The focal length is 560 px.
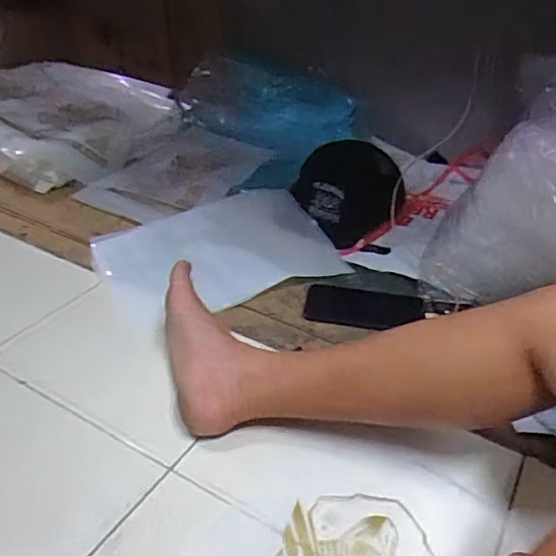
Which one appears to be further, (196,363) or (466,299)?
(466,299)

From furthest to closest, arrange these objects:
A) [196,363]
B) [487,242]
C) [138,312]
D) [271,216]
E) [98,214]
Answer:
[98,214]
[271,216]
[138,312]
[487,242]
[196,363]

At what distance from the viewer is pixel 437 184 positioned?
1074 millimetres

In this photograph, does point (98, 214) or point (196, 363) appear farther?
point (98, 214)

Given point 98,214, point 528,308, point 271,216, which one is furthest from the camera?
point 98,214

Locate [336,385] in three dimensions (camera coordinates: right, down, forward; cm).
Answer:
(5.9, 10.8, 56.4)

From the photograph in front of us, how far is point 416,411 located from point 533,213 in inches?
11.75

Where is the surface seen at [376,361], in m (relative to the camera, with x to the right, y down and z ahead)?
(0.095, 0.081, 0.548)

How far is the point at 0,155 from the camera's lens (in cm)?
102.5

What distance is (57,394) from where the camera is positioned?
2.200 ft

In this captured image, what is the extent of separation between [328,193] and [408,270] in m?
0.191

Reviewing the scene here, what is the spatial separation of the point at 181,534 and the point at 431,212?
713 millimetres

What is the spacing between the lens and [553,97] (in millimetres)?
863

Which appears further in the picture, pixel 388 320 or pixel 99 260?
pixel 99 260

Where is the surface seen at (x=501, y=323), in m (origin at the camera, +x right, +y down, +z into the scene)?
(0.197, 0.040, 0.496)

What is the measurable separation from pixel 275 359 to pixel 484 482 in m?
0.241

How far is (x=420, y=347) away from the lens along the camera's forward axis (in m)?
0.529

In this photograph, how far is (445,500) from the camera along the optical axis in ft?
1.791

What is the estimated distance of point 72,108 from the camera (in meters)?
1.288

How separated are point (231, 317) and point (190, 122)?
29.38 inches

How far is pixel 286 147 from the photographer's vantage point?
137.9 centimetres

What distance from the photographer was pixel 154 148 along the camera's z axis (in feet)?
4.145

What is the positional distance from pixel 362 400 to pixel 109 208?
0.677m
